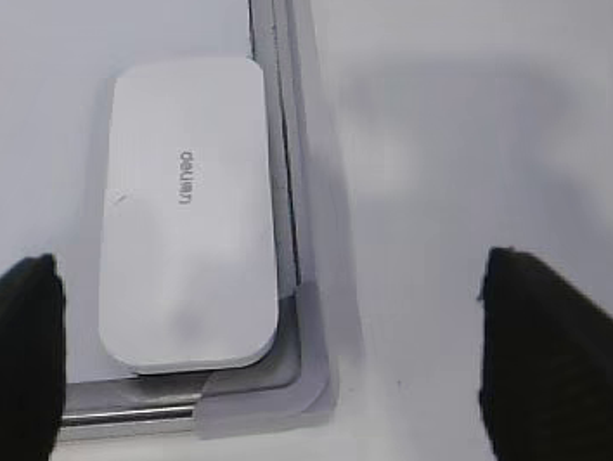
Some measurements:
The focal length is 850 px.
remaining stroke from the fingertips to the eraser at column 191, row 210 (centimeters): 17
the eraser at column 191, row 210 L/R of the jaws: left
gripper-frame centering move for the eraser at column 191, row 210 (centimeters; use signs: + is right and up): (-3, -8)
